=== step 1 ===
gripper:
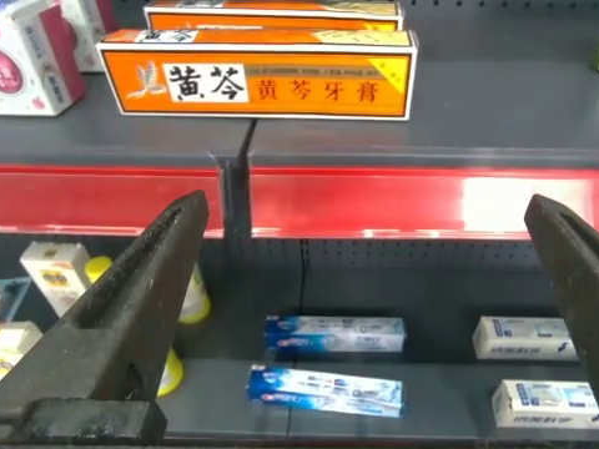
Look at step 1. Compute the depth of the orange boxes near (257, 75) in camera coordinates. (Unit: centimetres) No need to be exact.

25 centimetres

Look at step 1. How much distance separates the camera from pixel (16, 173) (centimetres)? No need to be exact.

24 centimetres

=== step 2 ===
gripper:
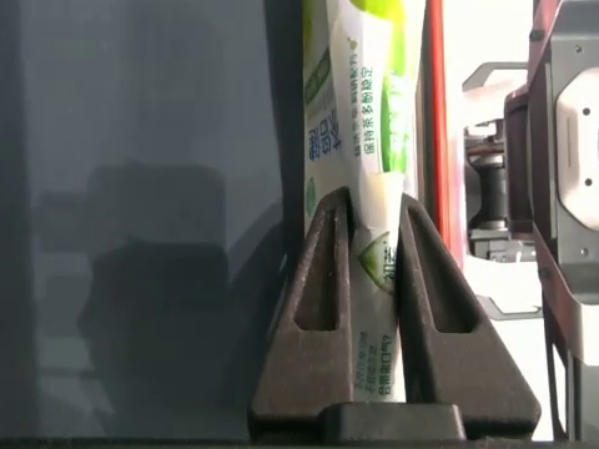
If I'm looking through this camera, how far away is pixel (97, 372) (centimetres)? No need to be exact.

16 centimetres

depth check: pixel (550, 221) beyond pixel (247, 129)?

Yes

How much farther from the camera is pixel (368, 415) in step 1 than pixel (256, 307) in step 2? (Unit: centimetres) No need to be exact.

37 centimetres

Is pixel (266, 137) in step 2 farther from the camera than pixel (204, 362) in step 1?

No

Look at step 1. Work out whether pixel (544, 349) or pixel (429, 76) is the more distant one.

Pixel (544, 349)

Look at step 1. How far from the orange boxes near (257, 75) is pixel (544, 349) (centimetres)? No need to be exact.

53 centimetres

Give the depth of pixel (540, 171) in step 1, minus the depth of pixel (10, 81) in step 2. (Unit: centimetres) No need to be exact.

6 centimetres

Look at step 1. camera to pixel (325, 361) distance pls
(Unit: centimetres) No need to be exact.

58 centimetres

